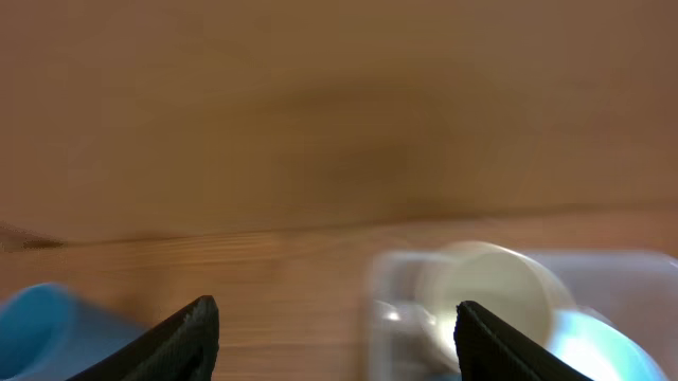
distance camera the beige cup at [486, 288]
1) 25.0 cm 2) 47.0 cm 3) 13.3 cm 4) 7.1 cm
1)
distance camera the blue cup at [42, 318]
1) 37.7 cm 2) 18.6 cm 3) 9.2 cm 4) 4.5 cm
1)
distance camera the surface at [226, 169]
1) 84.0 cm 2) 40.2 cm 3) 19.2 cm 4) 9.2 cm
2)
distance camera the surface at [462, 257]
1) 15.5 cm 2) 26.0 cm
2)
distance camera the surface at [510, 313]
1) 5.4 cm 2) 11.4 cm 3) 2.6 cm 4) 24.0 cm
4)
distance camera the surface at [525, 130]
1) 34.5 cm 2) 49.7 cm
1)
